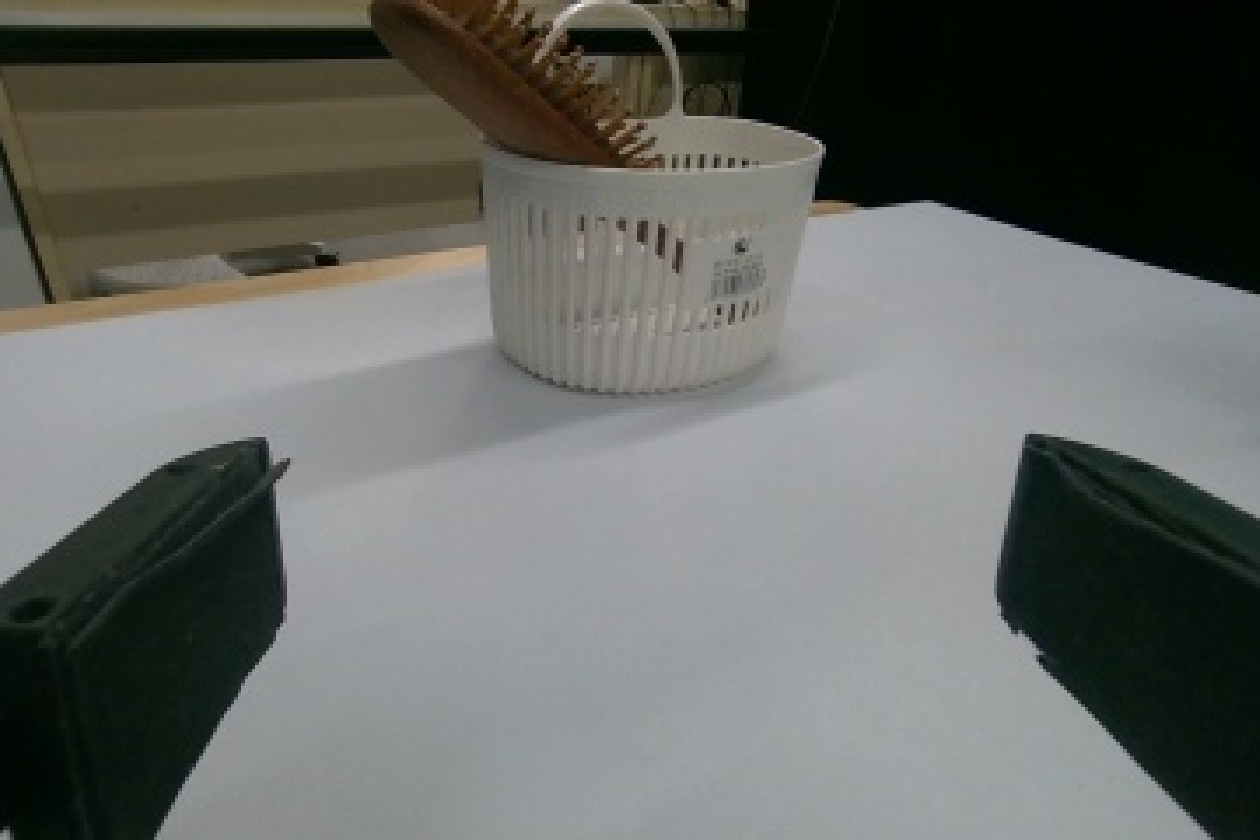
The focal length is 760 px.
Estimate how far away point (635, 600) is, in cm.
23.2
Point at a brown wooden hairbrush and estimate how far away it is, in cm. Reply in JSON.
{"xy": [509, 71], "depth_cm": 26.2}
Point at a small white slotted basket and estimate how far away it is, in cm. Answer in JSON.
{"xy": [642, 253], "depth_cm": 30.5}
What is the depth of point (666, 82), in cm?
165.5
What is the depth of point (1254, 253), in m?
1.10
